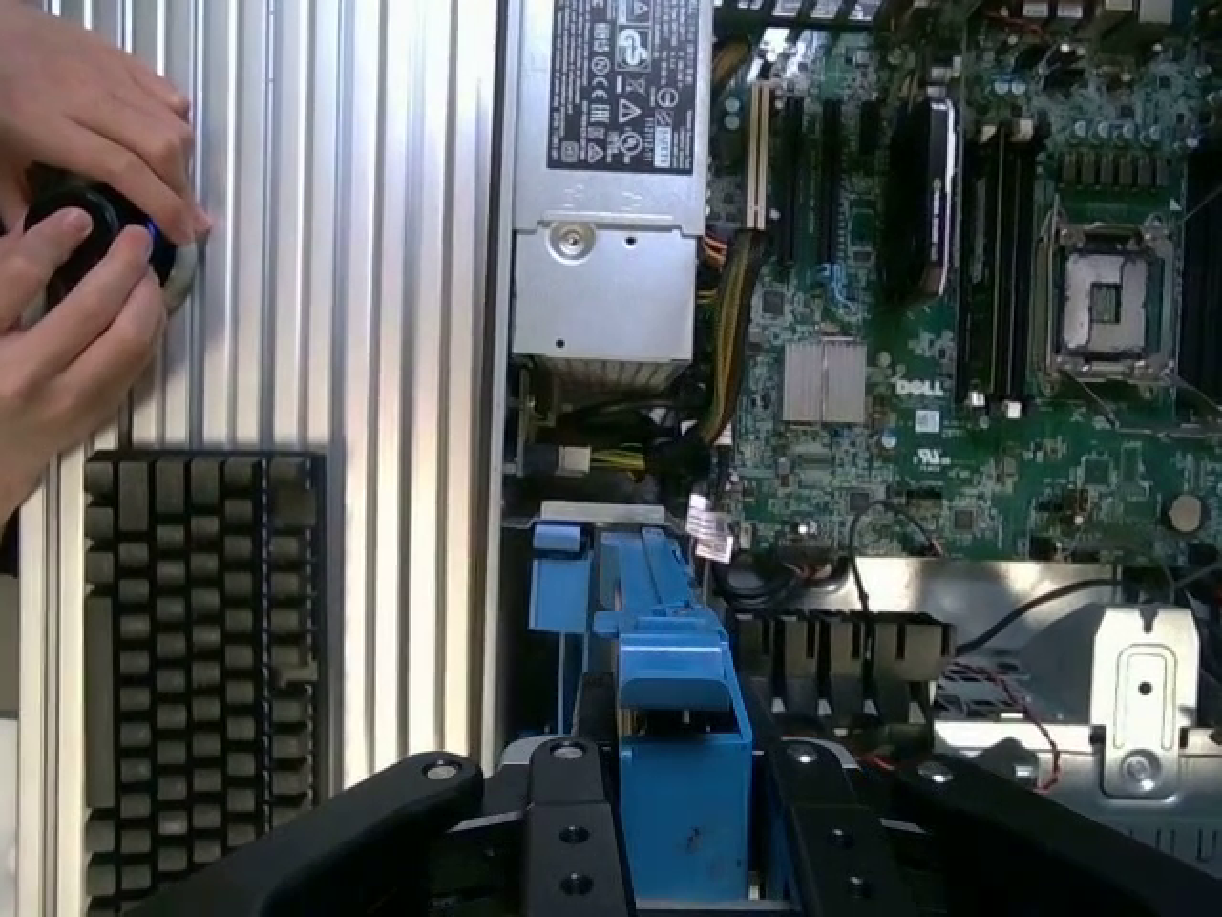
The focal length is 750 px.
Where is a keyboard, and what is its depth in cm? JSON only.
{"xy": [201, 650], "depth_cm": 39.9}
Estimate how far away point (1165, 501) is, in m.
0.414
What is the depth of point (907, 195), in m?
0.367
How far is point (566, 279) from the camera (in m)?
0.261
